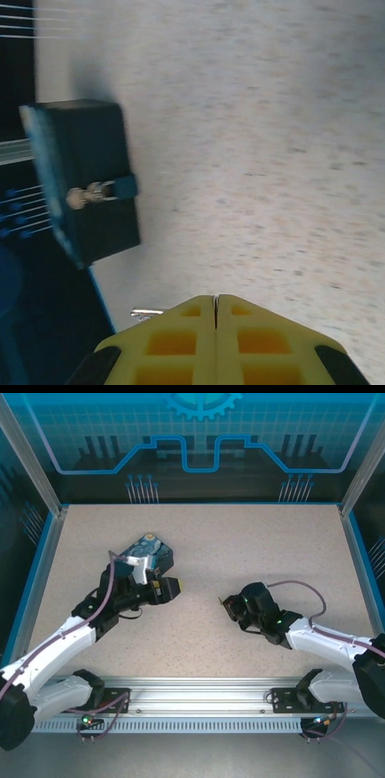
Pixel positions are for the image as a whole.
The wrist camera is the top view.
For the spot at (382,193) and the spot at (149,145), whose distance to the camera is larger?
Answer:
the spot at (149,145)
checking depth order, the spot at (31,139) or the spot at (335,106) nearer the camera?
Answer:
the spot at (335,106)
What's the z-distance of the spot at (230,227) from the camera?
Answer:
227 millimeters
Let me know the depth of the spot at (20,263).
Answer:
710 millimeters
